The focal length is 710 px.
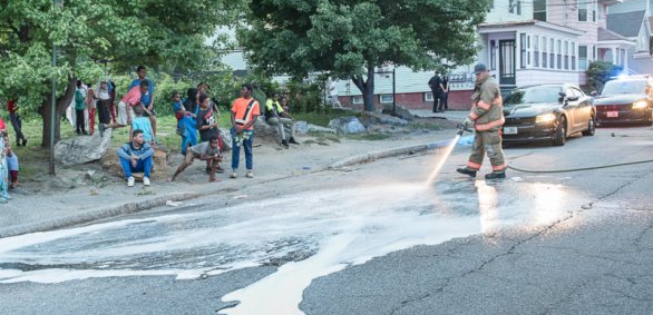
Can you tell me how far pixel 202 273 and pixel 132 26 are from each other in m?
6.47

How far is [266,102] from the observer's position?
17.6 m

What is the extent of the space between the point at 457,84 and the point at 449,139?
1476cm

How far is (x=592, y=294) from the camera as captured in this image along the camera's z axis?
5053 millimetres

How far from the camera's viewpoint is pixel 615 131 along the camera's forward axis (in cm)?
2055

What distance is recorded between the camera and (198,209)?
9705 mm

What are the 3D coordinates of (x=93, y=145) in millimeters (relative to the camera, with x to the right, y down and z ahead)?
(-4324, -227, 13068)

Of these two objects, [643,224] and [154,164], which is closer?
[643,224]

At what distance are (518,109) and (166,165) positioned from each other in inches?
332

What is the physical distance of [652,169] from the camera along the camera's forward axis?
453 inches

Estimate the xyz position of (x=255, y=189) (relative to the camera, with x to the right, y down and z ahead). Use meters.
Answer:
(-1.17, 0.53, 11.63)

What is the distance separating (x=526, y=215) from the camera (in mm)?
8008

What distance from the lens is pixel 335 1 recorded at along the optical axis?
2044cm

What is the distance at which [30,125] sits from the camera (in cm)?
2228

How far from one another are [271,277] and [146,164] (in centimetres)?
671

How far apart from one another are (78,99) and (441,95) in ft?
55.0

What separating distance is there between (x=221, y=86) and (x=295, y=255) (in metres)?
9.26

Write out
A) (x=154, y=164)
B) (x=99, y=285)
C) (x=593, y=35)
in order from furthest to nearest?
(x=593, y=35), (x=154, y=164), (x=99, y=285)

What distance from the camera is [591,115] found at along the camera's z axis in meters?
19.2

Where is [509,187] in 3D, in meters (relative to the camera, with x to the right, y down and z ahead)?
(2.62, 0.43, 10.16)

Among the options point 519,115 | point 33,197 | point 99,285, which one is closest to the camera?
point 99,285

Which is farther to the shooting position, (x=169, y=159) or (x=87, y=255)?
(x=169, y=159)

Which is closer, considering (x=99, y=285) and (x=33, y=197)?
(x=99, y=285)
